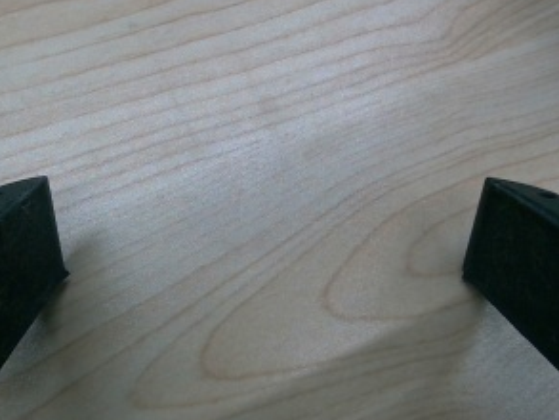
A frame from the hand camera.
Depth reading at the spot at (321, 235)? [inches]
Roughly 3.8 inches.
2.4 inches — is the spot at (117, 388) closer than that to the camera? Reply YES or NO.
NO.
how far away is the spot at (287, 201) from the camera in this shot
[inches]
Depth: 3.9 inches.
